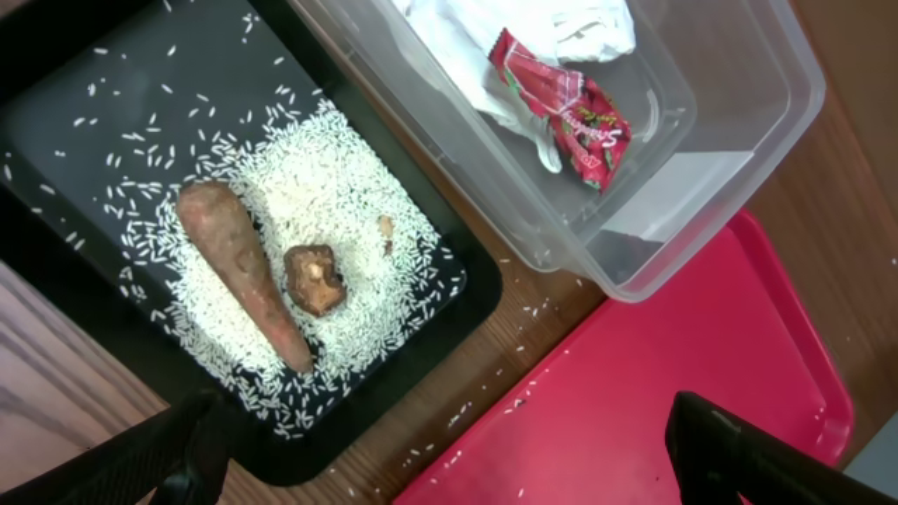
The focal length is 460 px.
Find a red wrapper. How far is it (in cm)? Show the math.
Pixel: (563, 104)
Edges: (546, 117), (591, 80)
Apparent size = √((591 - 546)² + (117 - 80)²) = 58 px
Real size ≈ 3.7 cm
Distance from the camera = focal length · real size / apparent size = 460 · 3.7 / 58 = 29.3 cm
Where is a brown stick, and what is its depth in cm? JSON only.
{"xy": [240, 267], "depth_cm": 25.2}
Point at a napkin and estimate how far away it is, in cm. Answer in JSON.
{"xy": [563, 28], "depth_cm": 29.5}
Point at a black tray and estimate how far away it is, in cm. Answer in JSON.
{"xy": [56, 84], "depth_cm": 24.1}
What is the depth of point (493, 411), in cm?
33.7
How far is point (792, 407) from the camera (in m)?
0.428
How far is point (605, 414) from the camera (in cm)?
36.6
